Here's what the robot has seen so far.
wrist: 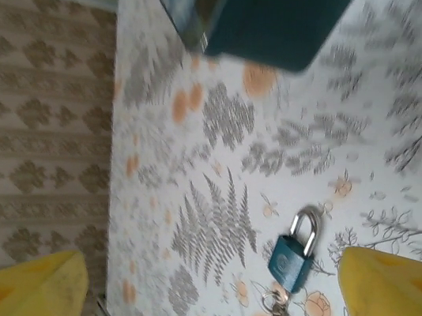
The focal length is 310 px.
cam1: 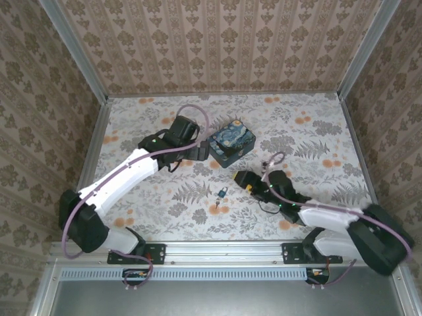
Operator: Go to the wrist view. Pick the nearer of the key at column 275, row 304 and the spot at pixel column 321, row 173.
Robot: spot at pixel column 321, row 173
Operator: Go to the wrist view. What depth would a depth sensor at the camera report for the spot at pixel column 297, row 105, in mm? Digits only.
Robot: 196
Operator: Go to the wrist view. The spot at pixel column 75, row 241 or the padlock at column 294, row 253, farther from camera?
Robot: spot at pixel column 75, row 241
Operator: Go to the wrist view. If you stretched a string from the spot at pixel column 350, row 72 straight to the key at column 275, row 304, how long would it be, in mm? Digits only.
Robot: 151
